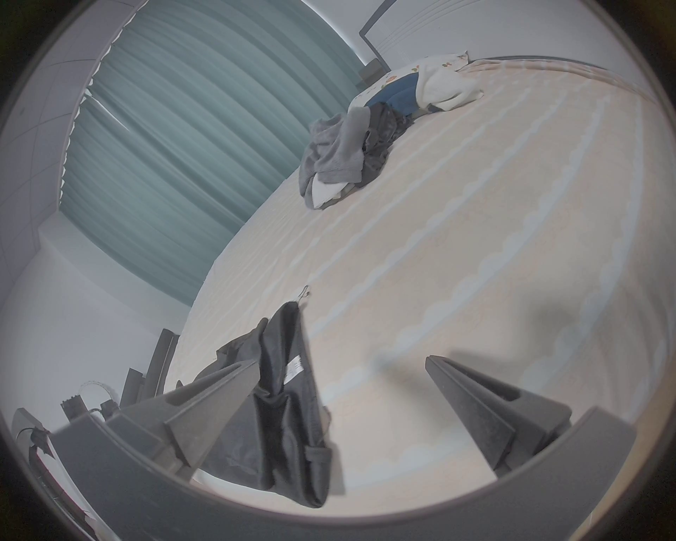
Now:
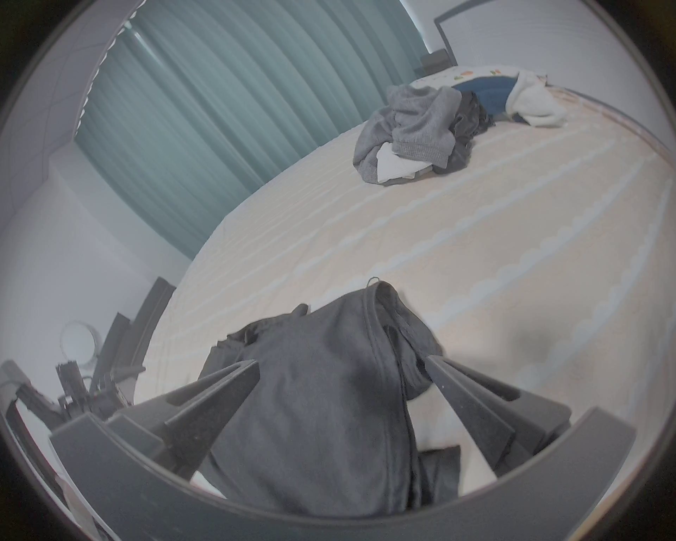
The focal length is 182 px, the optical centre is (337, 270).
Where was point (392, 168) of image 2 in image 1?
[322, 193]
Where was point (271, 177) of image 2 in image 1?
[249, 217]
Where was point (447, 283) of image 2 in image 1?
[351, 276]
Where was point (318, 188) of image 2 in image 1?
[280, 222]
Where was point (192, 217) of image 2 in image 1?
[185, 267]
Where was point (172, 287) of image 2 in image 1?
[177, 336]
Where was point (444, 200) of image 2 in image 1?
[358, 210]
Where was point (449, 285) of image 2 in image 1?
[352, 278]
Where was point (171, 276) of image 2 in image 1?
[174, 326]
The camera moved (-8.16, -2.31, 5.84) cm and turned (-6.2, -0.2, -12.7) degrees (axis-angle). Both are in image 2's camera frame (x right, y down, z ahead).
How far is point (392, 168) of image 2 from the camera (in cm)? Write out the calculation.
In image 1: (322, 193)
Lens distortion: too large to triangulate
Depth ≈ 26.9 cm
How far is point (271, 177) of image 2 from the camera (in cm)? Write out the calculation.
In image 1: (249, 217)
Lens distortion: too large to triangulate
Depth ≈ 144.1 cm
